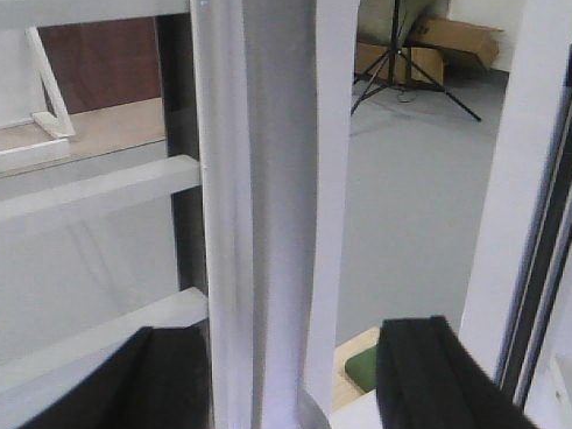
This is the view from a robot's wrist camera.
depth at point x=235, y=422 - 32 centimetres.
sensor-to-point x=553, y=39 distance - 46 centimetres.
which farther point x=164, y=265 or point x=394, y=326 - Point x=164, y=265.
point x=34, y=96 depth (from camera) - 21 centimetres.
